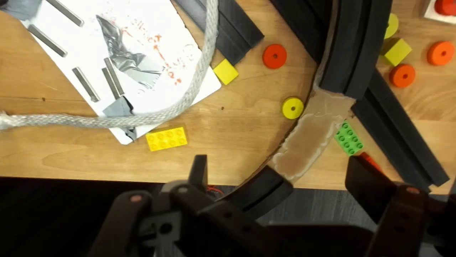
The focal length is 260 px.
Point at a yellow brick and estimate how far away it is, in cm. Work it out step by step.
Position in the image: (166, 138)
Edge pixels: (147, 142), (186, 135)
Span in the image = sqrt((186 - 147)**2 + (142 - 135)**2) = 40 px
True span ~ 6.9 cm
Distance = focal length * true span / span in the image = 260 * 6.9 / 40 = 44.9 cm
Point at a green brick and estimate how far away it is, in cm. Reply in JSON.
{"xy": [349, 138], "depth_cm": 45.9}
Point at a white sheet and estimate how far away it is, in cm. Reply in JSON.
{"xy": [82, 46], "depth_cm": 39.5}
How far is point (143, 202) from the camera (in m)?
0.104
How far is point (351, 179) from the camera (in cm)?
15.7
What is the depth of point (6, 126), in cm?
42.6
